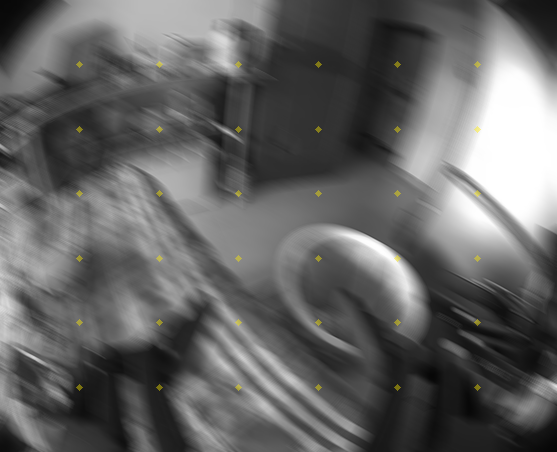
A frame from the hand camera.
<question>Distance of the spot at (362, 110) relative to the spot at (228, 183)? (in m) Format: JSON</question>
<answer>{"result_m": 2.24}</answer>
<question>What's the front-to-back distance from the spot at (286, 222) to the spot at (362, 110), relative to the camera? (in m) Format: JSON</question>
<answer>{"result_m": 1.13}</answer>
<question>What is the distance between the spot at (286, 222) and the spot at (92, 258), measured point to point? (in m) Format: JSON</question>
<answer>{"result_m": 1.00}</answer>
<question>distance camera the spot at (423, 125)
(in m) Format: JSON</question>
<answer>{"result_m": 1.67}</answer>
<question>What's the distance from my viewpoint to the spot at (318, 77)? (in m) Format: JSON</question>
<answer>{"result_m": 0.97}</answer>
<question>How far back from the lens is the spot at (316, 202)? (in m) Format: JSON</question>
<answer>{"result_m": 1.35}</answer>
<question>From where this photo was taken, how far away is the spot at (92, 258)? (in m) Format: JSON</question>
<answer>{"result_m": 0.20}</answer>
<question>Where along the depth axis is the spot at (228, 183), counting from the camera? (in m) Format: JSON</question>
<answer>{"result_m": 1.22}</answer>
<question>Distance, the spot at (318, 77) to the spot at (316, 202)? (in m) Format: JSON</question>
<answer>{"result_m": 0.80}</answer>
